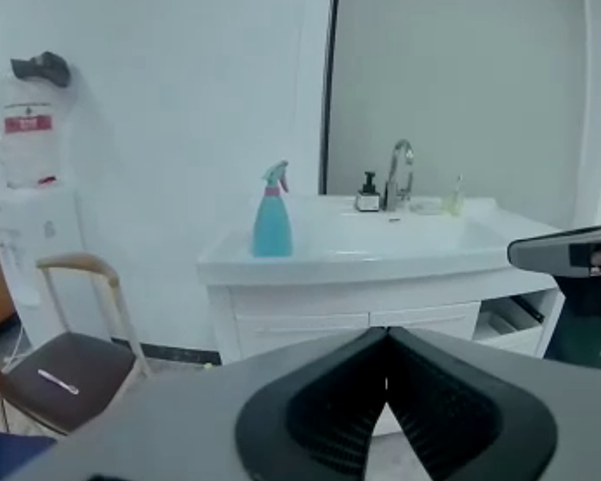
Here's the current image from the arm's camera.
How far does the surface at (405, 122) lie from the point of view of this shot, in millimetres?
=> 976 mm.
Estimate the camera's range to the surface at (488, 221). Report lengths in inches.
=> 30.8 in.
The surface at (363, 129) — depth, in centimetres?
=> 100.1 cm.
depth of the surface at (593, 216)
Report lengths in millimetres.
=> 925 mm.
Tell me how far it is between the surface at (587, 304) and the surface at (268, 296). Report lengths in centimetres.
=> 52.6 cm.
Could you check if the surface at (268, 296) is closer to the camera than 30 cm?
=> No.
